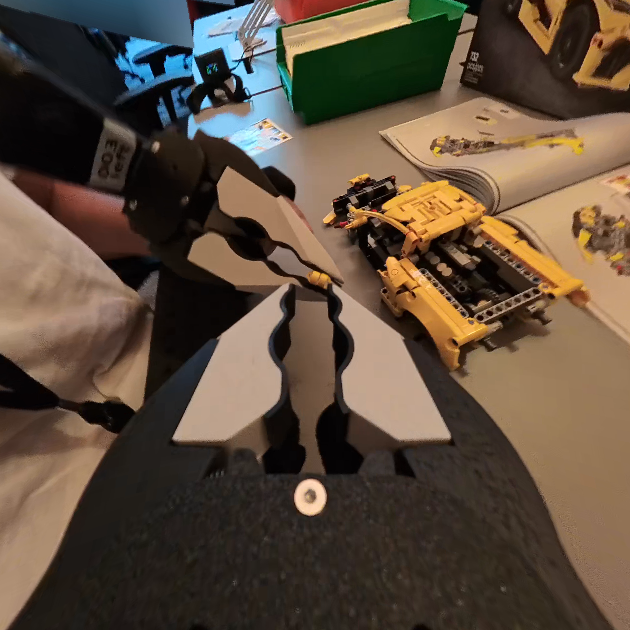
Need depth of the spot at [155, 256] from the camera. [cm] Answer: 18.6 centimetres
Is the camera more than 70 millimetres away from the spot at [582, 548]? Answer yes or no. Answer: yes
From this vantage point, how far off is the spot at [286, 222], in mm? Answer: 158 millimetres
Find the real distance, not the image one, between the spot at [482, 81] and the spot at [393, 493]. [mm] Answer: 650 millimetres
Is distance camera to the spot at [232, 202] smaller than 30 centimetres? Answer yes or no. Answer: yes
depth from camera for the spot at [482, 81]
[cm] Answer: 45.2 centimetres
